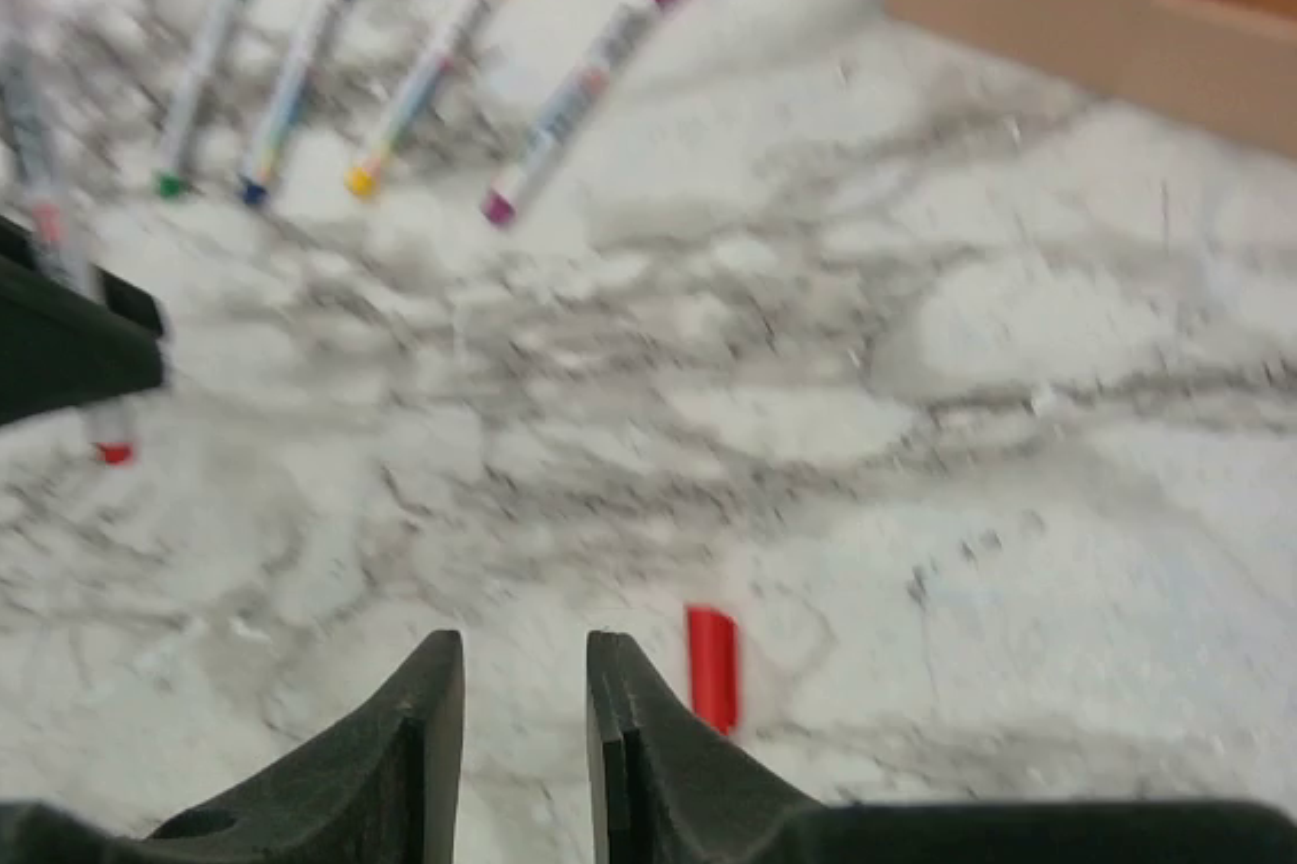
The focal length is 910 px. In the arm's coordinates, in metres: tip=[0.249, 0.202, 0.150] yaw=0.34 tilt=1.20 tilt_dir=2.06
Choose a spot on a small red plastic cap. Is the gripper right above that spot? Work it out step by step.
Small red plastic cap: at (709, 626)
Where the gripper would land: (691, 719)
Gap right in the picture ≈ 0.008 m
Gap up in the picture ≈ 0.026 m
Picture right, in the arm's axes = (cos(yaw), sin(yaw)) = (cos(0.34), sin(0.34)) = (0.943, 0.333)
Picture up, in the arm's axes = (-sin(yaw), cos(yaw)) = (-0.333, 0.943)
Move = gap right × picture right + gap up × picture up = 0.008 × (0.943, 0.333) + 0.026 × (-0.333, 0.943) = (-0.001, 0.027) m
Target = tip + move = (0.249, 0.202) + (-0.001, 0.027) = (0.248, 0.229) m
Length of the move = √((-0.001)² + 0.027²) = 0.027 m
Lined up (within 0.02 m)? 0.027 ≥ 0.02, so no
